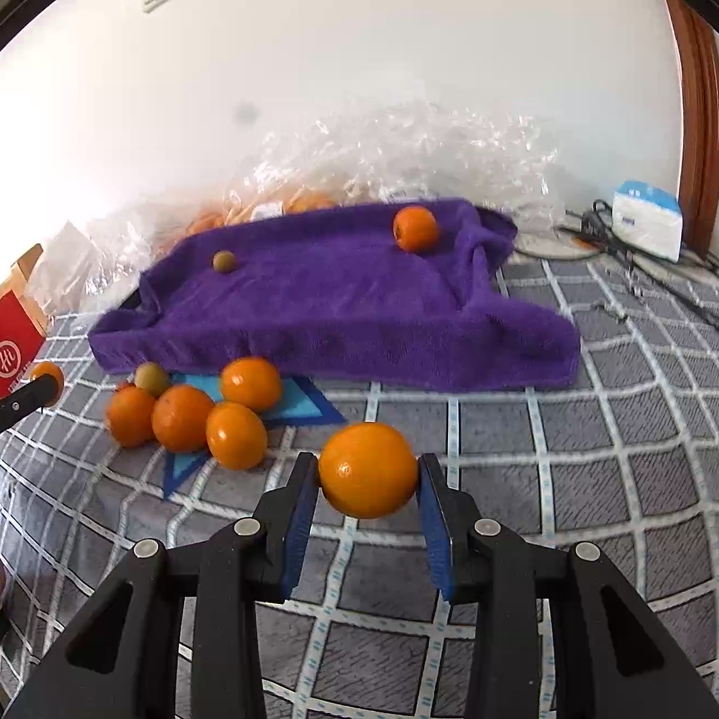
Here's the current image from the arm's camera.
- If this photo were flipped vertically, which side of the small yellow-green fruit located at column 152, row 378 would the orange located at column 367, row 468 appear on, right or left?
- right
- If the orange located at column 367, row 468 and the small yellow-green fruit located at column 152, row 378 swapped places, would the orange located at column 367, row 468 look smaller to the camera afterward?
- yes
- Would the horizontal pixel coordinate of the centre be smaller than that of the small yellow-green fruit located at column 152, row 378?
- no
